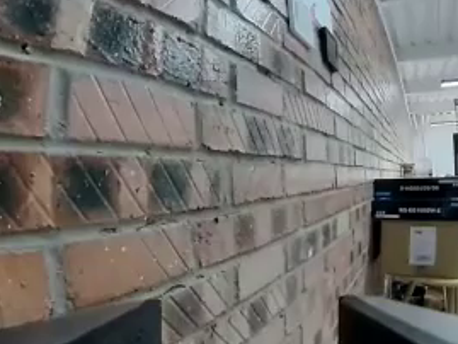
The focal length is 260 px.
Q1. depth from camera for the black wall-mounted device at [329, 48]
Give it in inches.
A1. Somewhere near 21.3in.

